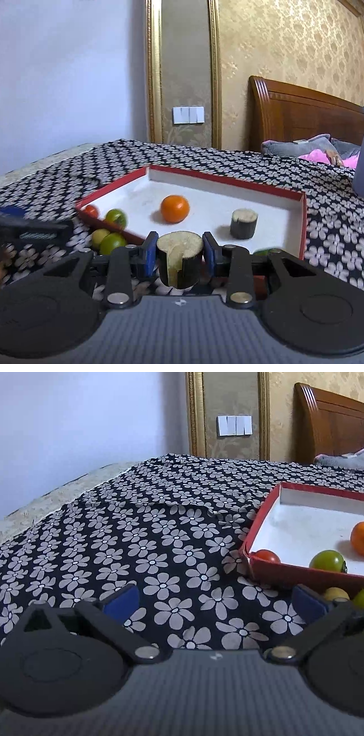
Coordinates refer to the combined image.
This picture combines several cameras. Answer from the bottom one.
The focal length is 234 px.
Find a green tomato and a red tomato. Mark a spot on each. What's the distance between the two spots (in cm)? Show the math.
Green tomato: at (328, 561), depth ~ 18.3 cm
Red tomato: at (267, 555), depth ~ 20.7 cm
Offset in the image plane ~ 5.1 cm
Depth offset = 20.7 - 18.3 = 2.4 cm
Straight-line distance = sqrt(offset in the image plane**2 + depth offset**2) = sqrt(5.1**2 + 2.4**2) = 5.6 cm
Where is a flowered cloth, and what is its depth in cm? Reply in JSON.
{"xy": [161, 533], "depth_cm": 29.8}
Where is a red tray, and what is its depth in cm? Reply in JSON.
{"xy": [342, 578], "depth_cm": 16.5}
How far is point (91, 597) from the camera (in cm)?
18.4
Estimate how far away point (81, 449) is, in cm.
76.8
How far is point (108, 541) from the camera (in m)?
0.283
